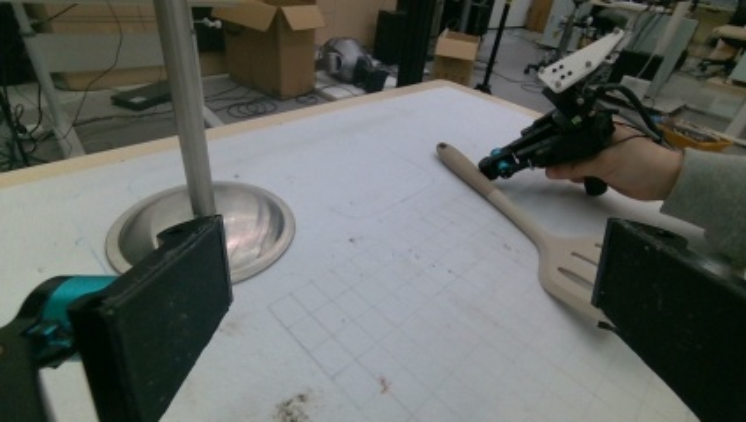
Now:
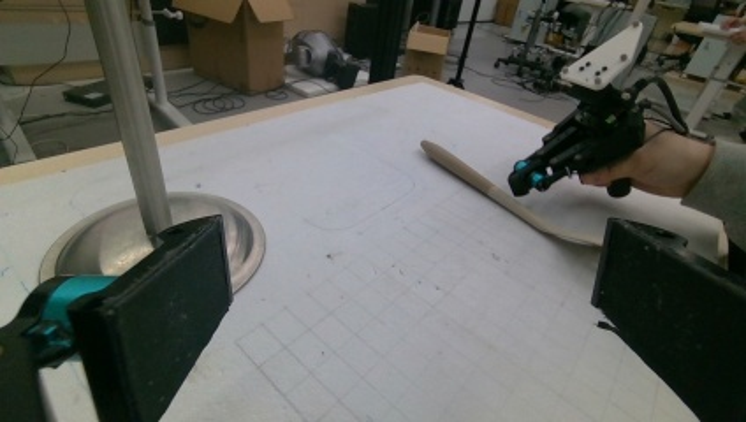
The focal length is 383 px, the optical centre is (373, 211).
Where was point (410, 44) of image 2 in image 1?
[439, 50]
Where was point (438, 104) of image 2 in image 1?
[461, 107]
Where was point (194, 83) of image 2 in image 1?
[229, 88]
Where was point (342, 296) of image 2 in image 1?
[362, 274]
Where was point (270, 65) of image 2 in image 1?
[301, 71]
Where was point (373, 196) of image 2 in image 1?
[394, 189]
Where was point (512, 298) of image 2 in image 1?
[520, 283]
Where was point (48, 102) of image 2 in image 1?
[98, 106]
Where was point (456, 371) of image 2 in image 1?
[462, 342]
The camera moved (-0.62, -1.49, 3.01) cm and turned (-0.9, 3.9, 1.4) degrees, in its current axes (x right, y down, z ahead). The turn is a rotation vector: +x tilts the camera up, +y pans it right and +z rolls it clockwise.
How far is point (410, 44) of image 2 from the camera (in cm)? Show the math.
Match in image 1: (439, 50)
Lens distortion: small
With the camera's turn undone = (439, 50) rotated by (0.9, -3.9, -1.4) degrees = (409, 43)
Parallax in x = 409 − 410 = -1 px, too small to triangulate
Depth ≈ 261.2 cm
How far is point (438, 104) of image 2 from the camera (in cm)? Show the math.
Match in image 1: (461, 107)
Lens distortion: small
With the camera's turn undone = (461, 107) rotated by (0.9, -3.9, -1.4) degrees = (432, 100)
Parallax in x = 432 − 438 = -6 px, too small to triangulate
Depth ≈ 66.1 cm
